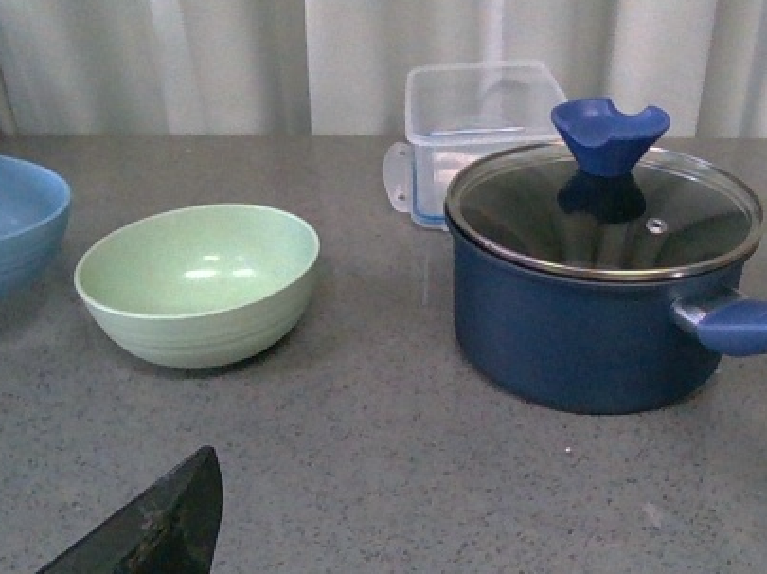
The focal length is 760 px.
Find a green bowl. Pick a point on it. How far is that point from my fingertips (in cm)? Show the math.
Where the fingertips would meet: pixel (516, 468), depth ≈ 10.0 cm
Green bowl: pixel (194, 288), depth ≈ 48.5 cm
Forward = object depth - fingertip depth = 48.5 - 10.0 = 38.5 cm
Right of the fingertips ≈ -17.7 cm
Down from the fingertips ≈ -2.9 cm
Distance = √(forward² + right² + down²) = √(38.5² + (-17.7)² + (-2.9)²) = 42.5 cm
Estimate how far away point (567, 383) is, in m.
0.39
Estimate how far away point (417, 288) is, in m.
0.51
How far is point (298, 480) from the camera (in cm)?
35.7
